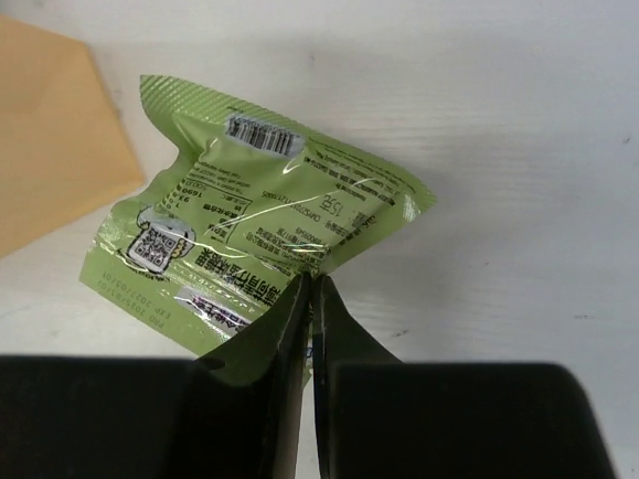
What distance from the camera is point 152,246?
14.3 centimetres

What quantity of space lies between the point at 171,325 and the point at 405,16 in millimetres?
153

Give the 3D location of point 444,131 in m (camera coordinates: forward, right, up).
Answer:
(0.180, 0.053, 0.045)

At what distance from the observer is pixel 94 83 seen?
22.1 cm

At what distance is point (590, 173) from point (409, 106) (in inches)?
3.04

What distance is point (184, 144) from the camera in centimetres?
12.4

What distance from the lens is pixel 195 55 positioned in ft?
0.677

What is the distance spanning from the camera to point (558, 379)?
3.2 centimetres

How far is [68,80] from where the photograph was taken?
20.9 centimetres

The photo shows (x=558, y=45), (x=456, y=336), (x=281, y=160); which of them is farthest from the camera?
(x=456, y=336)

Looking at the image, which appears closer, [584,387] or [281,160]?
[584,387]

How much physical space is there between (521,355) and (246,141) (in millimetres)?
147

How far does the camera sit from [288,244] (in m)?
0.133

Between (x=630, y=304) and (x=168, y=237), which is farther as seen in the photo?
(x=630, y=304)

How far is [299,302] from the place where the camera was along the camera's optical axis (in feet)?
0.381

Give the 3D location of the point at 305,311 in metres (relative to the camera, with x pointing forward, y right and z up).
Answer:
(0.118, -0.004, -0.020)

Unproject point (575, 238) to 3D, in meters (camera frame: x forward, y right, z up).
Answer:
(0.172, 0.104, 0.000)

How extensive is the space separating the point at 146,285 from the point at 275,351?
79 millimetres

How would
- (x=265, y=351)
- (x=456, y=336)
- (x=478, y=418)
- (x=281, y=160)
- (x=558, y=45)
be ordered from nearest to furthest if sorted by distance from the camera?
(x=478, y=418)
(x=265, y=351)
(x=281, y=160)
(x=558, y=45)
(x=456, y=336)

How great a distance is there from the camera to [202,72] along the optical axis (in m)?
0.207

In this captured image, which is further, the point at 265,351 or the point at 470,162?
the point at 470,162

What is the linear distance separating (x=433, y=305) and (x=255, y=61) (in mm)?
137
